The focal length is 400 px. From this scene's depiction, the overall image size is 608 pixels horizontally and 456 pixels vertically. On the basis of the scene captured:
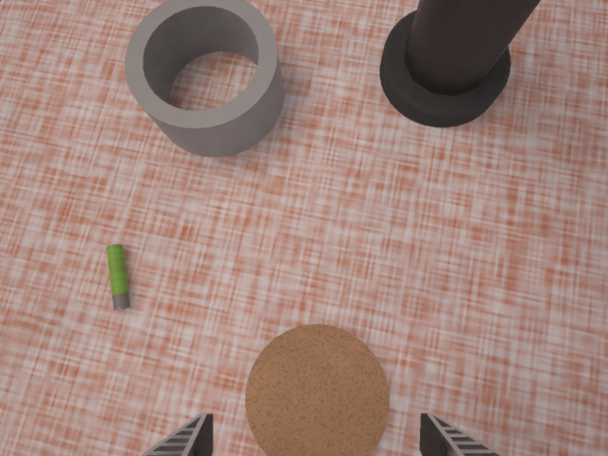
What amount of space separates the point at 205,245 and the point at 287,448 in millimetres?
142

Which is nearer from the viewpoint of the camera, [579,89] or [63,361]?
[63,361]

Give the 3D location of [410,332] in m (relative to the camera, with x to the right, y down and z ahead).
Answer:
(0.071, 0.069, 0.267)

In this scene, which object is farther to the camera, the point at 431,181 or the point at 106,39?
the point at 106,39

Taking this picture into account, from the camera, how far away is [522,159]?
289 mm

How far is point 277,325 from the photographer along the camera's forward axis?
272 millimetres

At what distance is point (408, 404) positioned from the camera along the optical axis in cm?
25.8

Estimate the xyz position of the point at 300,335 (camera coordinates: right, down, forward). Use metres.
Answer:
(-0.002, 0.071, 0.266)

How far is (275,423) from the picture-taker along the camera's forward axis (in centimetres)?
25.6

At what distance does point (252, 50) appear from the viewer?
0.973ft

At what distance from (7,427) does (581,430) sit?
1.206 ft

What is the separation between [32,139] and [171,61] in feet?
0.401

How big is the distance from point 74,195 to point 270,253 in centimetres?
15.1

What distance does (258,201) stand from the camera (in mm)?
290

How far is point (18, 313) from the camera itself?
11.05 inches

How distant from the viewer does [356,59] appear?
31.0 centimetres

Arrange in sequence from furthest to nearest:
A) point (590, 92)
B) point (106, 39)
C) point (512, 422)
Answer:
point (106, 39) > point (590, 92) > point (512, 422)
